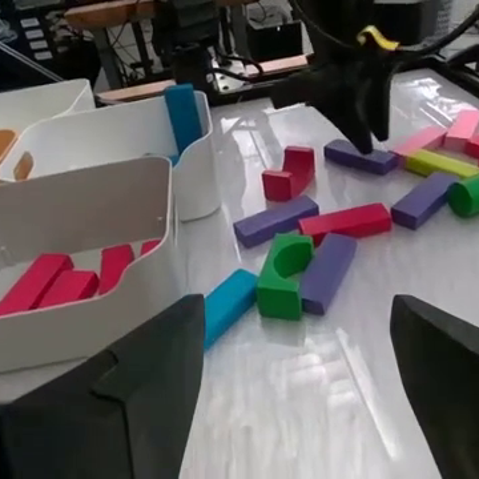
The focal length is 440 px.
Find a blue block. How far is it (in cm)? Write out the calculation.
Location: (232, 298)
Edges: (210, 293), (237, 319)
Size in pixels = sqrt((237 - 210)**2 + (319 - 293)**2) = 37 px
Real size ~ 2.7 cm
Distance from the camera = focal length * real size / size in pixels = 440 * 2.7 / 37 = 32.1 cm
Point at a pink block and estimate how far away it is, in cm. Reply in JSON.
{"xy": [426, 140], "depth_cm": 45.9}
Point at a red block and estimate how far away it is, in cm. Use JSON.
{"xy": [21, 300], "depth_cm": 33.4}
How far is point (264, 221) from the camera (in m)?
0.383
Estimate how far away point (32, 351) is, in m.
0.289
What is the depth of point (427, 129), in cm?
47.9
